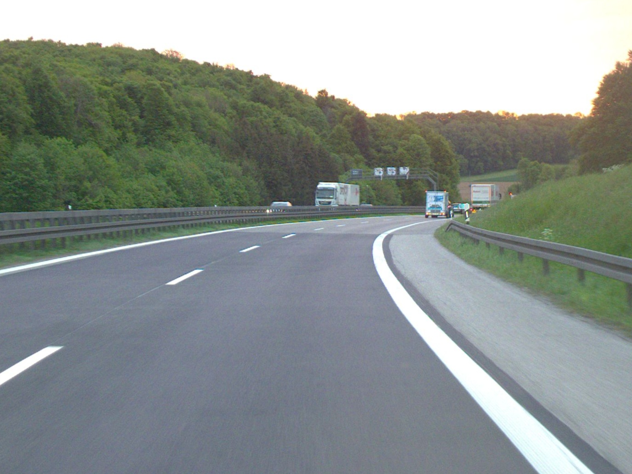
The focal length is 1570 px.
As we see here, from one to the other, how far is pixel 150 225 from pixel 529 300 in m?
33.1

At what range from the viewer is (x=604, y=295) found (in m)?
22.2

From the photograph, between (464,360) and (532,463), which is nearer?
(532,463)

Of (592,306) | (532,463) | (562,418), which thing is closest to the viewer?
(532,463)

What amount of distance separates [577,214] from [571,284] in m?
26.4

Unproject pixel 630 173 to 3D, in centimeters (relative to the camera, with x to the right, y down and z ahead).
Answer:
(1089, -218, 5463)

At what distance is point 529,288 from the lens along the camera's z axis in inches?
1052

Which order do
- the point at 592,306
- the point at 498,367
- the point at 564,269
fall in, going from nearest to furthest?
the point at 498,367
the point at 592,306
the point at 564,269

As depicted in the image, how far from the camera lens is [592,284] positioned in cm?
2362

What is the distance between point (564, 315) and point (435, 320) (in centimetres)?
195

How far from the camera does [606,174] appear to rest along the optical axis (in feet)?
206

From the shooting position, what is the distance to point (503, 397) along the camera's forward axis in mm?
12273

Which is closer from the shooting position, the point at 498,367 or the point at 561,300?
the point at 498,367

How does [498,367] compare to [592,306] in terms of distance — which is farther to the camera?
[592,306]

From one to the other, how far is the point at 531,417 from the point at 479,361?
150 inches

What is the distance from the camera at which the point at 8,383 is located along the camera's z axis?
42.3 feet

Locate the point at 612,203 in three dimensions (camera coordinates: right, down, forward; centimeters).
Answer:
(893, -100, 4741)

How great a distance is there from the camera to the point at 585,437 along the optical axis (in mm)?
10183

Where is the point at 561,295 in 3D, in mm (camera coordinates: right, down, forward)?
(3860, 910, 24787)

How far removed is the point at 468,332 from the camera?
60.8 feet

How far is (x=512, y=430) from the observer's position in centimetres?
1050

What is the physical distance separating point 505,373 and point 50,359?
13.9 ft

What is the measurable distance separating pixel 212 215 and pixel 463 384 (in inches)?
2337
